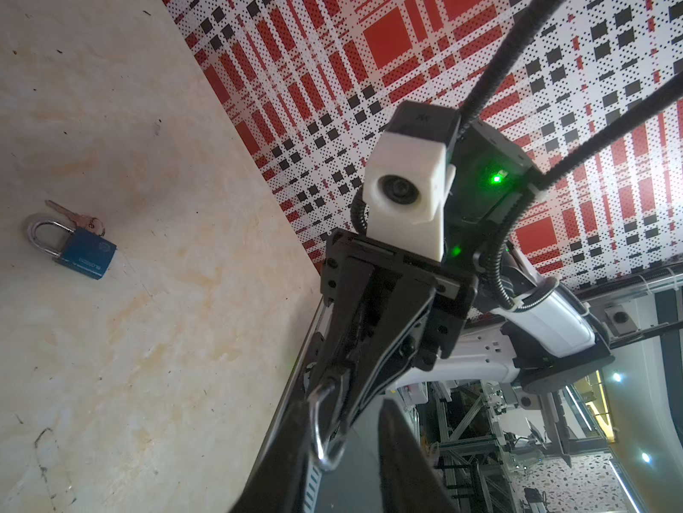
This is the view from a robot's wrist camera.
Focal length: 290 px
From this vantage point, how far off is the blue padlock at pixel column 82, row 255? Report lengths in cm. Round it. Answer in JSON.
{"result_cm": 26}
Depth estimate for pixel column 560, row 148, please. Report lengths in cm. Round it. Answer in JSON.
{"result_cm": 56}
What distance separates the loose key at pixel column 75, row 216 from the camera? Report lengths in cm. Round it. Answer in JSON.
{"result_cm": 28}
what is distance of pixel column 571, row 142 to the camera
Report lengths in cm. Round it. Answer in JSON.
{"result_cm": 55}
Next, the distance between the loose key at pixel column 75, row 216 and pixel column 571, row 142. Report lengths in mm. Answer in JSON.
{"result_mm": 776}
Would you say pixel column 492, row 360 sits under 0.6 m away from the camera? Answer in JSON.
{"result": true}
